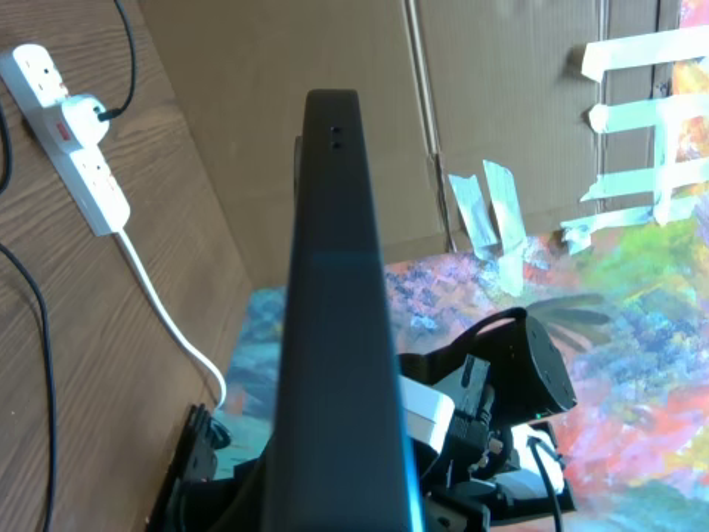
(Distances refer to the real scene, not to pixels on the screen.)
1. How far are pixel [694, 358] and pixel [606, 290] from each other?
0.345 m
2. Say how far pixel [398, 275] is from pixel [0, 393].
0.797 m
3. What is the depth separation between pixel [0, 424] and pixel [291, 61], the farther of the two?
0.459 m
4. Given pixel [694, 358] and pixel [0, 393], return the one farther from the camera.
pixel [694, 358]
